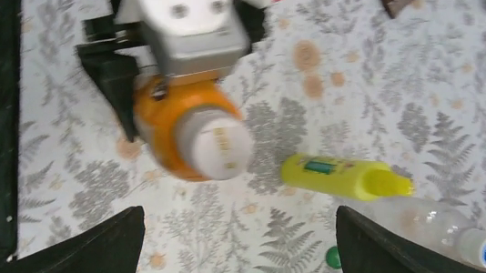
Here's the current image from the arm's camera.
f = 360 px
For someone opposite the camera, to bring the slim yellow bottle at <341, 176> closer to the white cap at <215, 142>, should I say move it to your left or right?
right
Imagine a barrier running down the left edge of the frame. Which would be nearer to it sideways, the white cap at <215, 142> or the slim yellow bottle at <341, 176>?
the white cap
